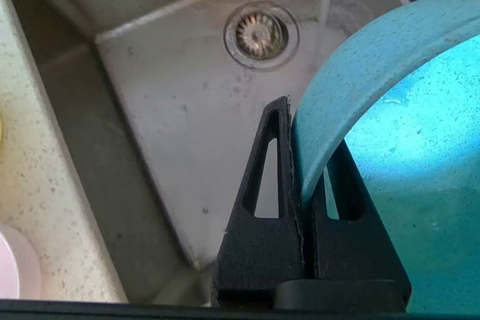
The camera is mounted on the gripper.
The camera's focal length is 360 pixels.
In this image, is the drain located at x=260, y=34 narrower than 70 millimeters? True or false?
False.
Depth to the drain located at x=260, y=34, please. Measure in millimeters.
585
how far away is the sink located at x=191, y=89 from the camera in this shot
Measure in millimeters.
553
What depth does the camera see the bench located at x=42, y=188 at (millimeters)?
283
